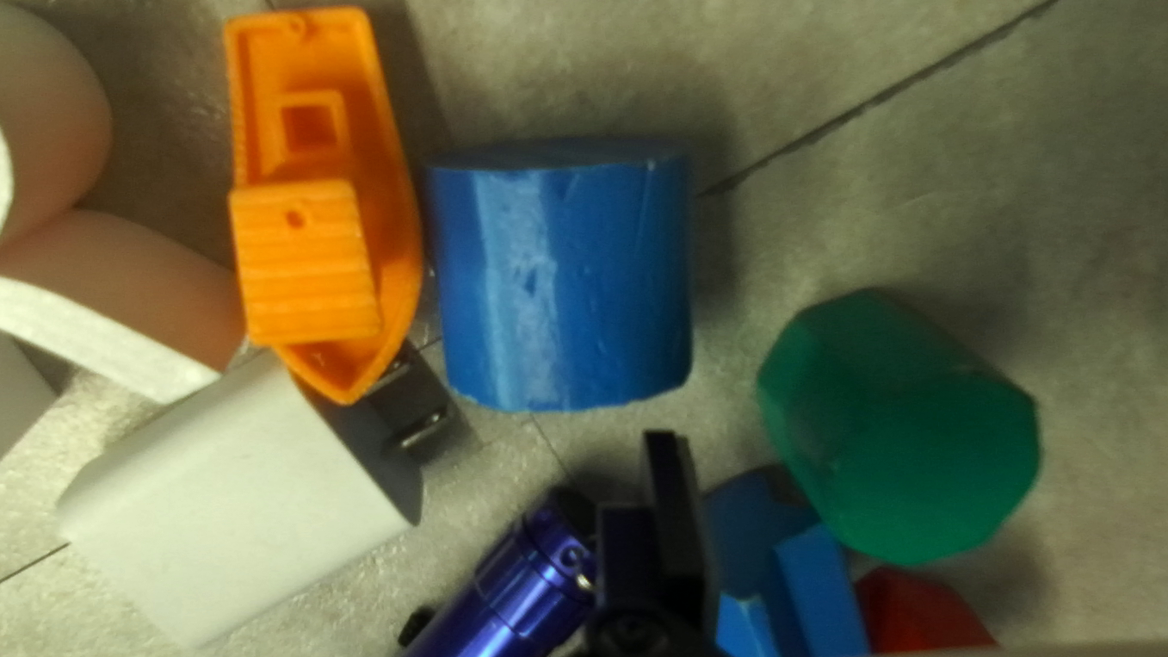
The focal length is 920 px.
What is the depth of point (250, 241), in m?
0.130
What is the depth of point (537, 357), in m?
0.151
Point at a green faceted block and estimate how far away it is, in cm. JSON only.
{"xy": [902, 427], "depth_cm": 15.1}
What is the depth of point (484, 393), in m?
0.156
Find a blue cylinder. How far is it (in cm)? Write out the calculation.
Position in the image: (558, 214)
Endpoints: (437, 276), (689, 273)
Size in pixels = √((689 − 437)² + (276 − 273)²) = 252 px
Actual size ≈ 4.1 cm
Depth = focal length × actual size / size in pixels = 920 × 4.1 / 252 = 15.0 cm
